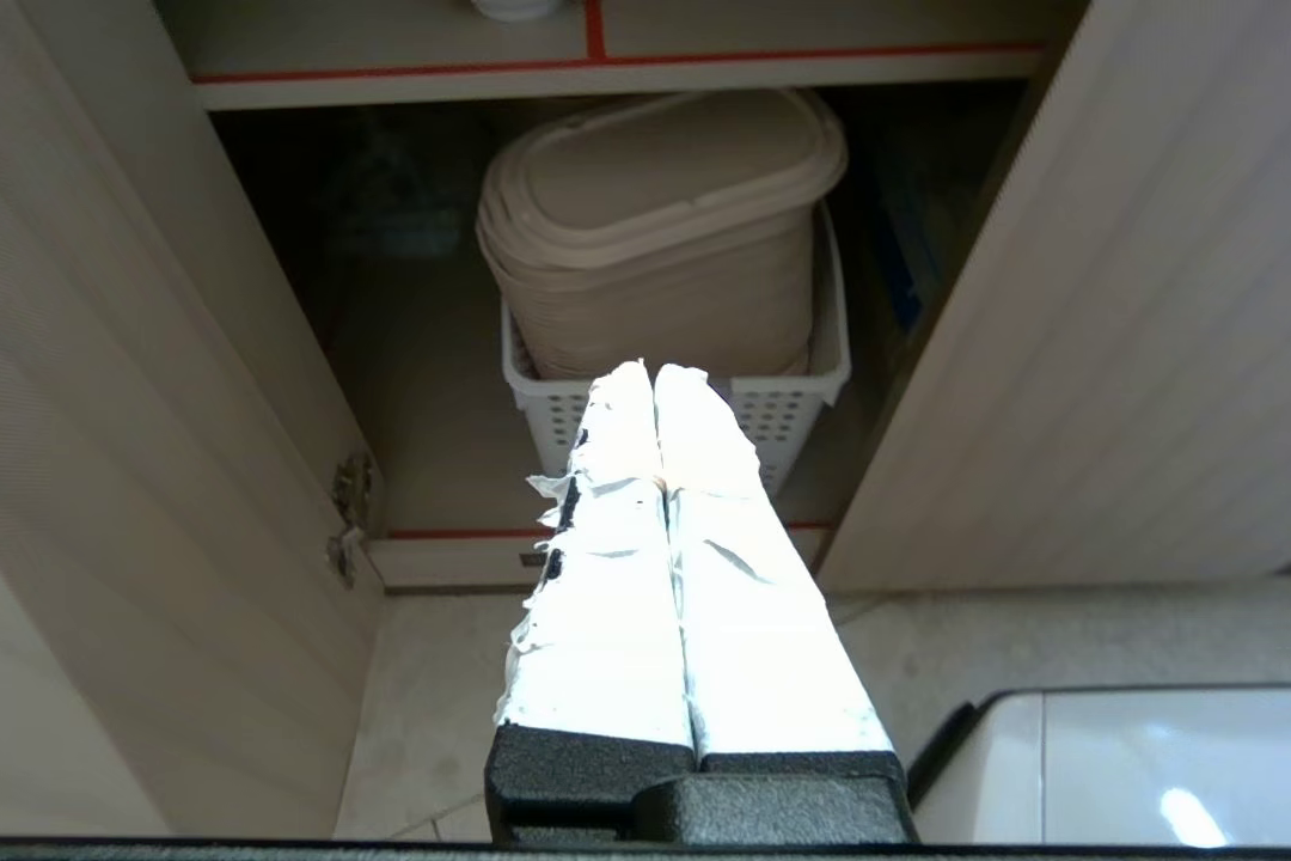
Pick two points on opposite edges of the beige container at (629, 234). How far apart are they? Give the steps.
Physical size ≈ 22.8 cm
Edges: (480, 237), (812, 232)
Size in pixels = √((812 − 480)² + (237 − 232)²) = 332 px
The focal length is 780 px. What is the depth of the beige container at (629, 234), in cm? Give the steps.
Depth = focal length × physical size / size in pixels = 780 × 22.8 / 332 = 53.6 cm
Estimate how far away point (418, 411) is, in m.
0.809
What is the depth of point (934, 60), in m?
0.418
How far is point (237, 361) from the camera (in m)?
0.461
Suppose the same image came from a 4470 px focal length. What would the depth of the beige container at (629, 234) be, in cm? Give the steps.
Depth = focal length × physical size / size in pixels = 4470 × 22.8 / 332 = 307.0 cm
